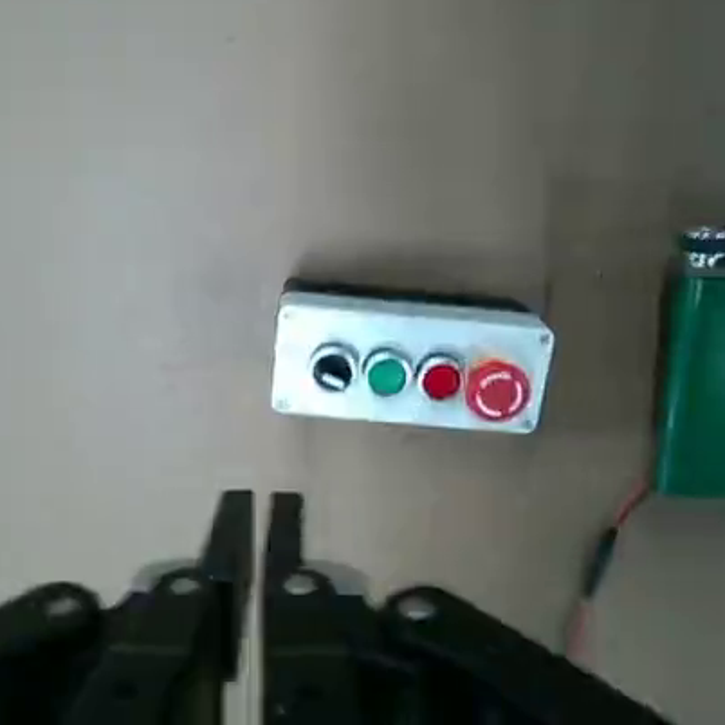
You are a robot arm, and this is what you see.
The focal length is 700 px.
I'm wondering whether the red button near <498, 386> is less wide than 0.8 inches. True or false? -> False
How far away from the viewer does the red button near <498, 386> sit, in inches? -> 16.4 inches
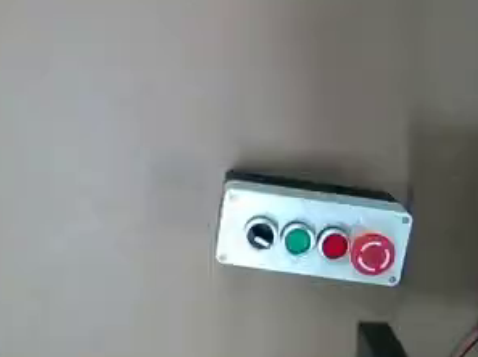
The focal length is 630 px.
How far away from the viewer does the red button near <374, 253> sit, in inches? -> 21.6 inches
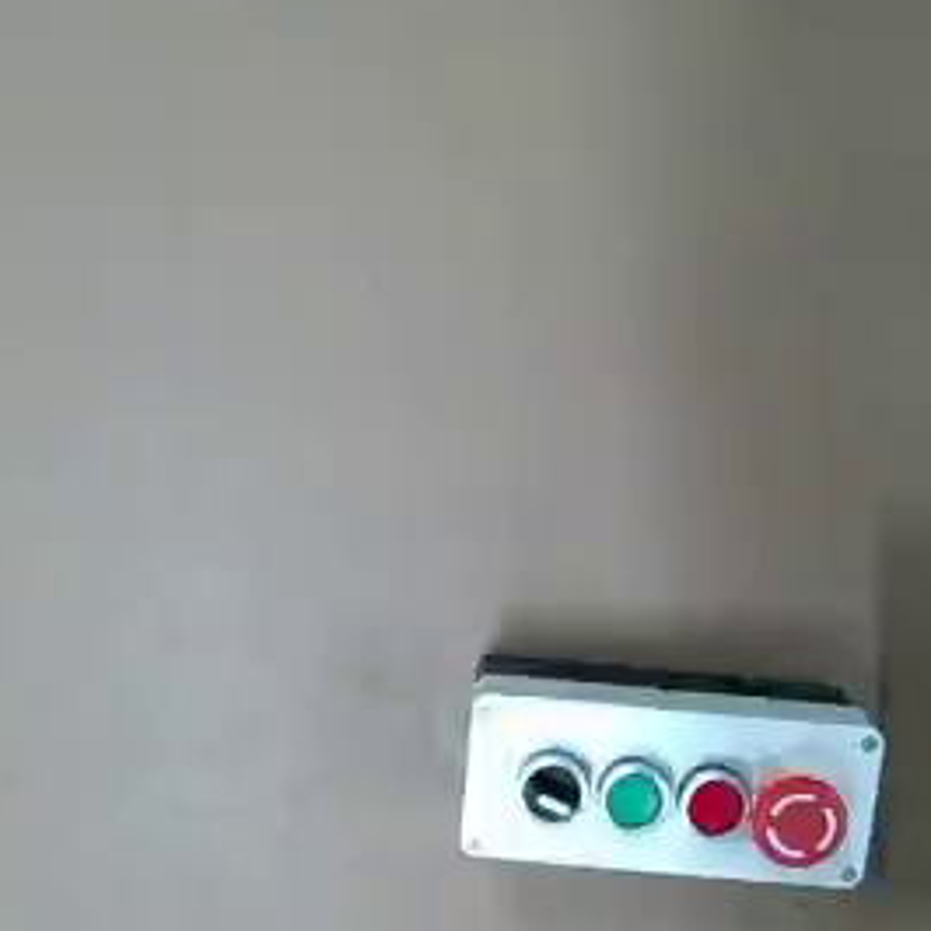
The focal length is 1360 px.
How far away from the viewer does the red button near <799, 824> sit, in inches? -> 21.5 inches
